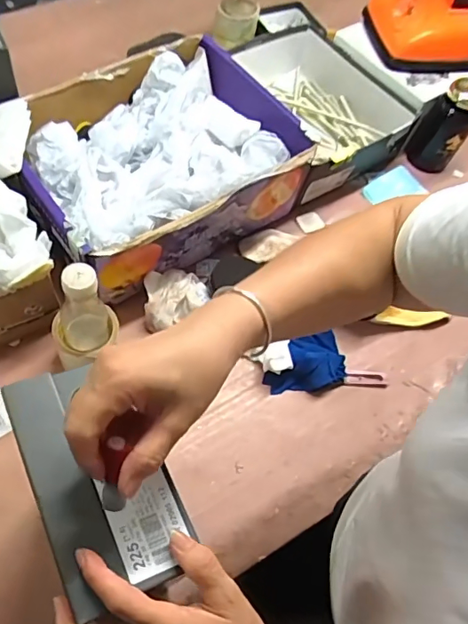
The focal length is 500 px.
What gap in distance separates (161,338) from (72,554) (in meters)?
0.157

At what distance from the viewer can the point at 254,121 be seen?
2.693 ft

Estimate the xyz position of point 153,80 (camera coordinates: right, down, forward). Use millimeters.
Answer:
(-133, -355, 815)

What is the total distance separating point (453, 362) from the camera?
78.2 cm

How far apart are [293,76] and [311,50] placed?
54mm

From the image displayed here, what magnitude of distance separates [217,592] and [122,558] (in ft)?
0.221

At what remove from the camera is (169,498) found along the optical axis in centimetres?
34.3

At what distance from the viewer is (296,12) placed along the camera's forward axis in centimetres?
116.0

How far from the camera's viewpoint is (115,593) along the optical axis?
28.6 cm

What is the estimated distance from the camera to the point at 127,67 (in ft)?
2.728

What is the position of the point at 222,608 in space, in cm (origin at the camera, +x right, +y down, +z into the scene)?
(-0.8, 19.4, 30.4)

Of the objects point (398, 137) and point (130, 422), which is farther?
point (398, 137)

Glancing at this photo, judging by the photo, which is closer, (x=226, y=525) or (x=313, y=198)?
(x=226, y=525)

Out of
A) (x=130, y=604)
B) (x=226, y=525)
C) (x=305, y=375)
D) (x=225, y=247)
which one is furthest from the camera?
(x=225, y=247)

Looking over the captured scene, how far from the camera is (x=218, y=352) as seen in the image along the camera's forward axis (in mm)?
321

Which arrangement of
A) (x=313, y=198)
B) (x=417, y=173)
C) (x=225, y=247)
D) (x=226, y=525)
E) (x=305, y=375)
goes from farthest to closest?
(x=417, y=173) → (x=313, y=198) → (x=225, y=247) → (x=305, y=375) → (x=226, y=525)

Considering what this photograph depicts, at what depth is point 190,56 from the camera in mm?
877

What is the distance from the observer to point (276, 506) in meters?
0.632

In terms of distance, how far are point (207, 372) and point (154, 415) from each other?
0.139 ft

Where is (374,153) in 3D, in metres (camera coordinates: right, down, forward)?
(0.235, -0.266, 0.946)

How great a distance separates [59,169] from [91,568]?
0.603m

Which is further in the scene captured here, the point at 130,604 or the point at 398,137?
the point at 398,137

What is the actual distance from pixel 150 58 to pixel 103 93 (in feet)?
0.319
